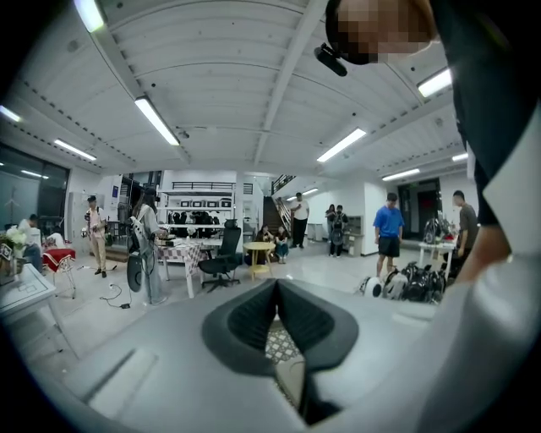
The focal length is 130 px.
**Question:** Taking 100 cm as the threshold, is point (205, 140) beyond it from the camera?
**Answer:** Yep.

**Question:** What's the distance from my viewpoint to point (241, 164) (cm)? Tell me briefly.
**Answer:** Measured from the camera, point (241, 164) is 338 cm away.

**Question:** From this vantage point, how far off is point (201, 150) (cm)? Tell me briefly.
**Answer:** The depth of point (201, 150) is 273 cm.

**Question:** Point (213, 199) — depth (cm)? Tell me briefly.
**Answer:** From the viewpoint of this photo, point (213, 199) is 308 cm away.

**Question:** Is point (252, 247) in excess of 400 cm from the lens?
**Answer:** Nope.

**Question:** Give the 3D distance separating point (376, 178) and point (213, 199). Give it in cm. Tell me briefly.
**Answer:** The direct distance between point (376, 178) and point (213, 199) works out to 521 cm.

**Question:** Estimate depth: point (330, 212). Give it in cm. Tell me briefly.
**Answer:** In this image, the depth of point (330, 212) is roughly 434 cm.

